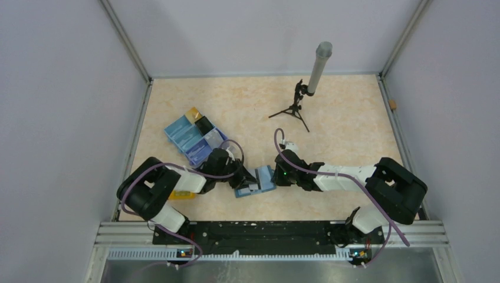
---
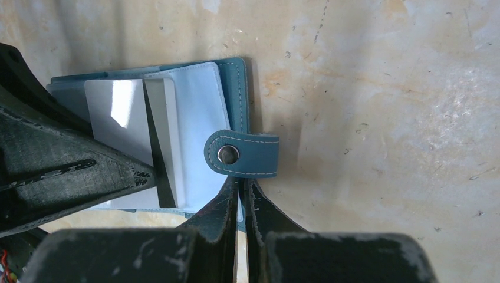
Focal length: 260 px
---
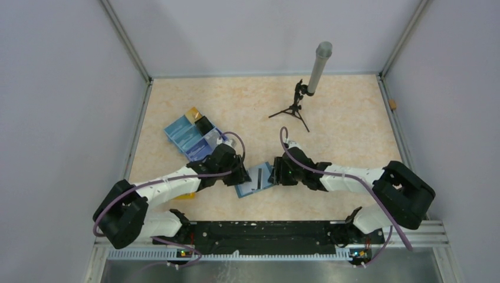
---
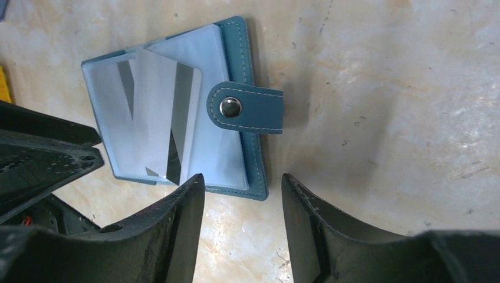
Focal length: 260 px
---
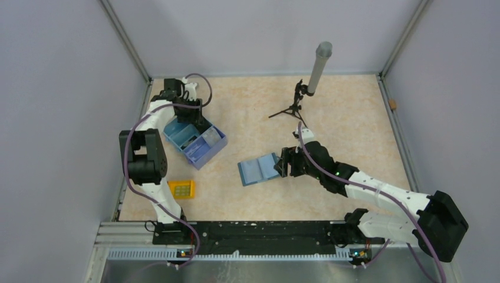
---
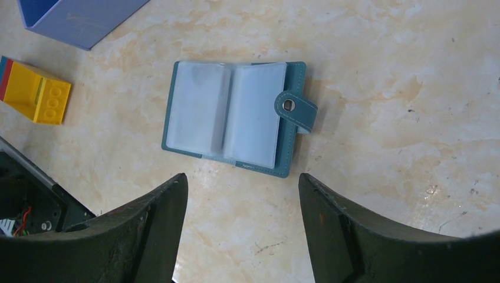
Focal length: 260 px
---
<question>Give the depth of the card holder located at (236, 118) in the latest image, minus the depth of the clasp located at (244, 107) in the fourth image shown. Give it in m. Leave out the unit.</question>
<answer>0.134</answer>
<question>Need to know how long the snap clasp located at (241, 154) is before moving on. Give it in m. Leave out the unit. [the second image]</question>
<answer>0.035</answer>
